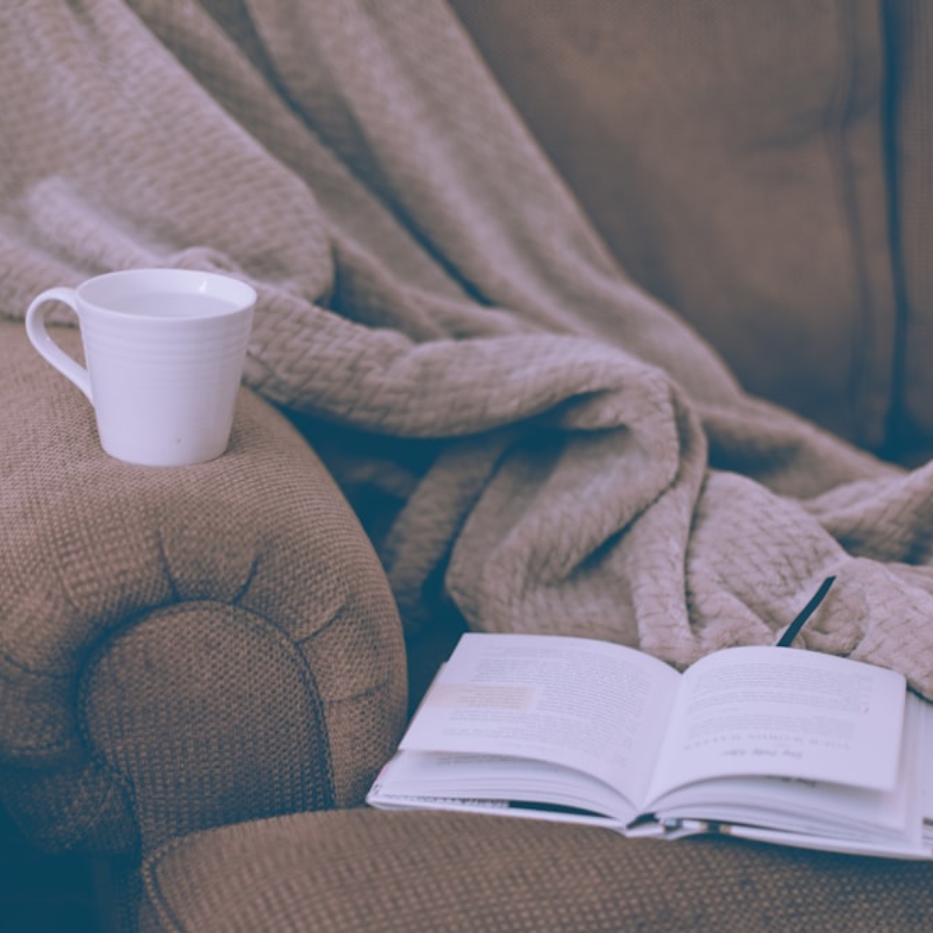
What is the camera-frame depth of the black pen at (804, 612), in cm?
89.3
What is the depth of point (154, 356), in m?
0.774
